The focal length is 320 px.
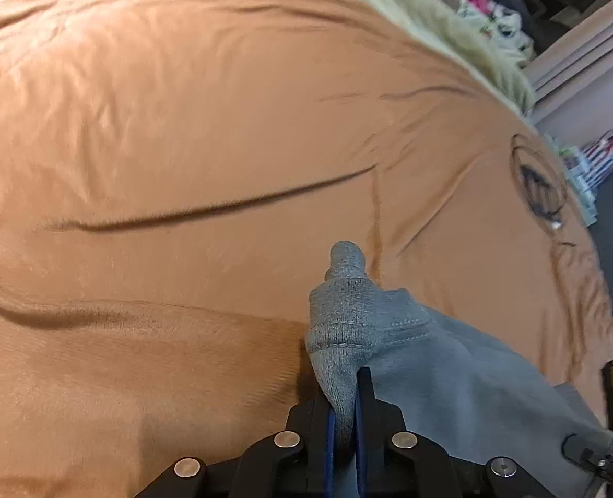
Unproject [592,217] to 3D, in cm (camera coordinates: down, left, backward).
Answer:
(-23.3, -149.5, -120.2)

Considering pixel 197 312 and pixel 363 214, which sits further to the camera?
pixel 363 214

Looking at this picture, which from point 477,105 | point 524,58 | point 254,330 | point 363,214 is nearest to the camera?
point 254,330

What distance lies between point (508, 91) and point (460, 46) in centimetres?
23.2

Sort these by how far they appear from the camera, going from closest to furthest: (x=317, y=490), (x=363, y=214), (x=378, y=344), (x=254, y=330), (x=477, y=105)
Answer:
(x=317, y=490) → (x=378, y=344) → (x=254, y=330) → (x=363, y=214) → (x=477, y=105)

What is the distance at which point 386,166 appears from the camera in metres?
0.319

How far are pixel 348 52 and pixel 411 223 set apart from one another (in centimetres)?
28.1

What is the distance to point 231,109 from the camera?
257 millimetres

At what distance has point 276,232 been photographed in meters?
0.221

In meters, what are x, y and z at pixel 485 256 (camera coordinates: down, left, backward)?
(0.004, -0.212, -0.342)

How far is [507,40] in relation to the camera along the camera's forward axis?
108.8 cm

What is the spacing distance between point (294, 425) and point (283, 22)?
46.6cm

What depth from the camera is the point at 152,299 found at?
0.162 meters

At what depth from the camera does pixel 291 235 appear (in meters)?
0.225

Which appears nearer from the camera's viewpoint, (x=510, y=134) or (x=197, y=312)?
(x=197, y=312)

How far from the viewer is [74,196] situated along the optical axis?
0.163 meters

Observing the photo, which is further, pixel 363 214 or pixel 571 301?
pixel 571 301

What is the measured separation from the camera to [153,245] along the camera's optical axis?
6.95 inches

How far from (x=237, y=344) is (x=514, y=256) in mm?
395

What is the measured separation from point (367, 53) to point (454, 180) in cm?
23.7

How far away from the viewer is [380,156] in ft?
1.060

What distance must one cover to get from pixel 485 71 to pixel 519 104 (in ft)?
0.656

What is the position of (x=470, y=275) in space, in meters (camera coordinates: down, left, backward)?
(0.025, -0.172, -0.307)
